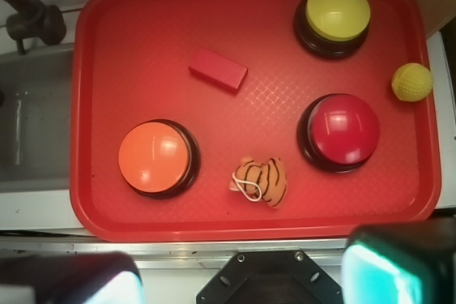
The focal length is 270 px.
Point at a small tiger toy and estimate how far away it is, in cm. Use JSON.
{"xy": [259, 180], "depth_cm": 26.5}
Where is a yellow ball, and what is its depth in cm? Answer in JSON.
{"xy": [412, 83], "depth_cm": 27.5}
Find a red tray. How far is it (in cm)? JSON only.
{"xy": [105, 39], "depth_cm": 30.4}
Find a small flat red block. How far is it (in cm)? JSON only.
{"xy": [218, 68], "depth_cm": 29.0}
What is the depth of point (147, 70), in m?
0.302
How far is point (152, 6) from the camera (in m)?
0.305
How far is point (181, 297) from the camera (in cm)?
29.0
